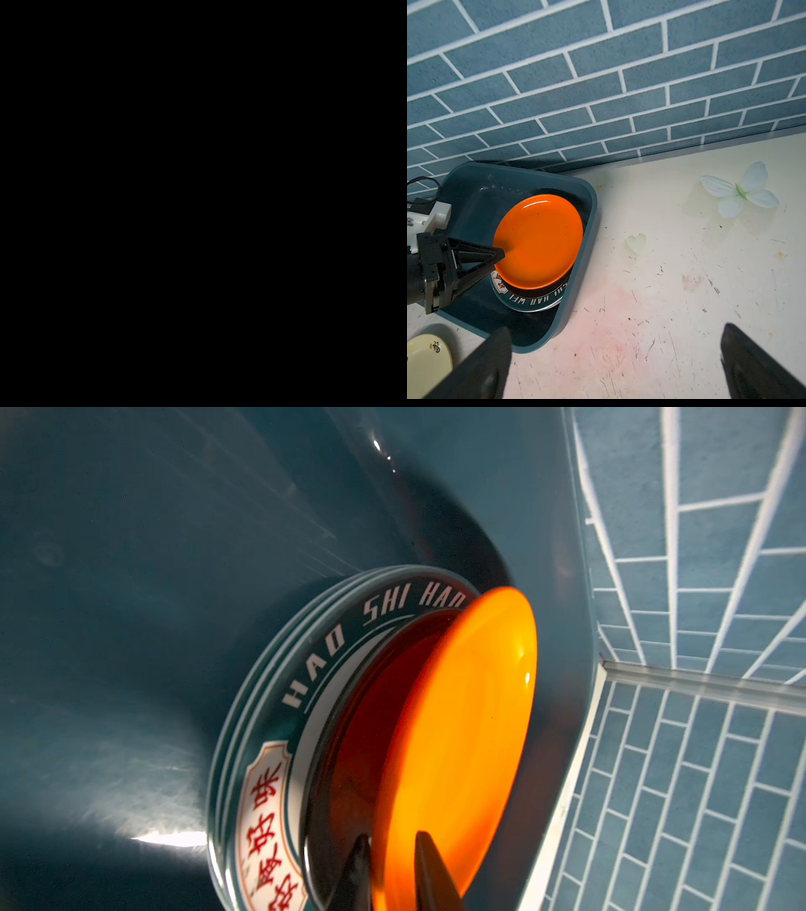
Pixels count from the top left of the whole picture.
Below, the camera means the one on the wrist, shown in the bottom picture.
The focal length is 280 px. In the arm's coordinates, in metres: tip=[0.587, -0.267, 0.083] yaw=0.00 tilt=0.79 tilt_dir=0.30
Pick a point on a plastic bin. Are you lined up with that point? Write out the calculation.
Plastic bin: at (131, 582)
Where the gripper would land if lowered vertically: (312, 759)
Error right in the picture ≈ -0.051 m
Error up in the picture ≈ 0.077 m
Picture right, in the arm's axes = (cos(yaw), sin(yaw)) = (cos(0.00), sin(0.00)) = (1.000, 0.000)
Picture up, in the arm's axes = (-sin(yaw), cos(yaw)) = (0.000, 1.000)
Move = error right · picture right + error up · picture up = -0.051 · (1.000, 0.000) + 0.077 · (0.000, 1.000) = (-0.051, 0.077) m
New position = tip + move = (0.587, -0.267) + (-0.051, 0.077) = (0.536, -0.190) m
Distance to move = √((-0.051)² + 0.077²) = 0.092 m
Lined up (within 0.02 m)? 0.092 ≥ 0.02, so no
